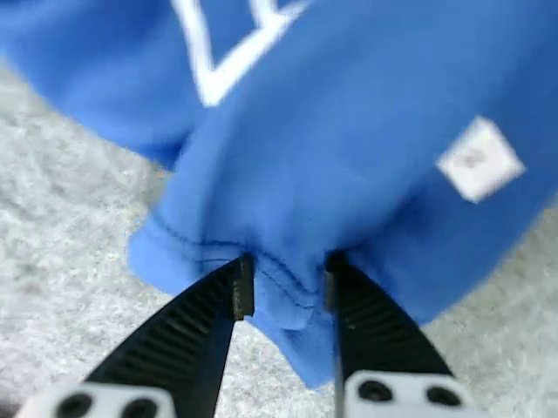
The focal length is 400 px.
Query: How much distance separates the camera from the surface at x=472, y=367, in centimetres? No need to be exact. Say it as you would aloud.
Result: eighteen centimetres
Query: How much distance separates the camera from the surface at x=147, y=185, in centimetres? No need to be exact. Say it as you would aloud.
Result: fourteen centimetres
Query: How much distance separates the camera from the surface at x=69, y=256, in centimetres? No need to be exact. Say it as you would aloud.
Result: sixteen centimetres
